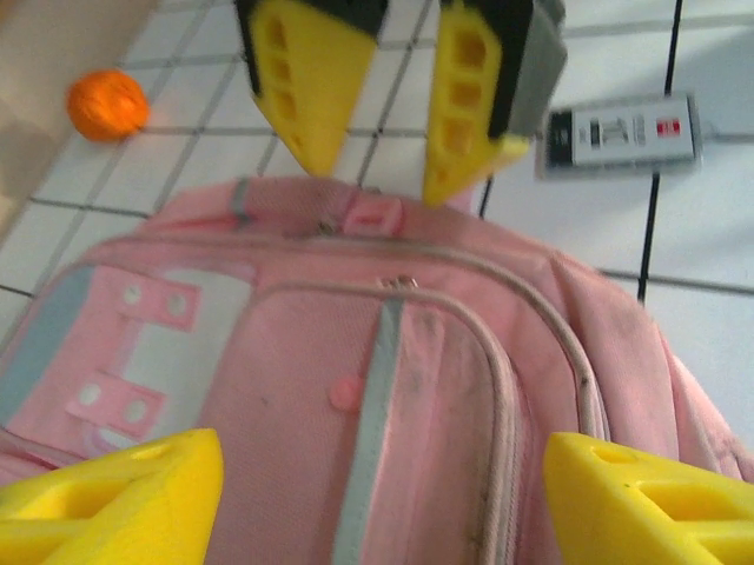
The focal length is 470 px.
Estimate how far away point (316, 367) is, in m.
0.196
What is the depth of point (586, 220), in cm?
28.6
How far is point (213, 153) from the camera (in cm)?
43.8
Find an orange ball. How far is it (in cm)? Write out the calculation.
Location: (108, 105)
Edge pixels: (73, 122), (140, 88)
Apparent size = √((140 - 73)² + (122 - 88)²) = 75 px
True size ≈ 7.5 cm
Distance = focal length · true size / apparent size = 470 · 7.5 / 75 = 47.0 cm
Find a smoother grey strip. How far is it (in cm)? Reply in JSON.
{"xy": [375, 406], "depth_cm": 17.4}
